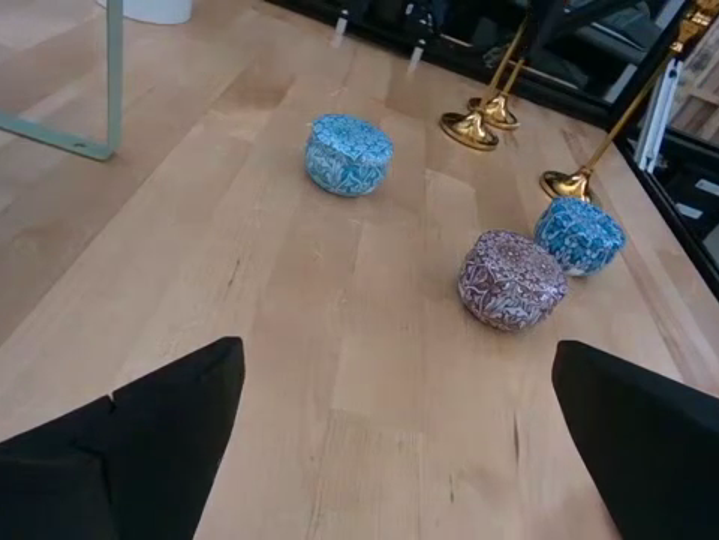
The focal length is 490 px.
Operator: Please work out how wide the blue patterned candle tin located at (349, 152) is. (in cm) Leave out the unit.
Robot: 6.0
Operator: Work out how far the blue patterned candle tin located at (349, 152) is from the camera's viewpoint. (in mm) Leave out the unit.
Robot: 337
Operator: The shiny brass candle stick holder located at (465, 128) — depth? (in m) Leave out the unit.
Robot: 0.518
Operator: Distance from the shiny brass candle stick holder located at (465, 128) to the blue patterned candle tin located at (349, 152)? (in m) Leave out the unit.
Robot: 0.230
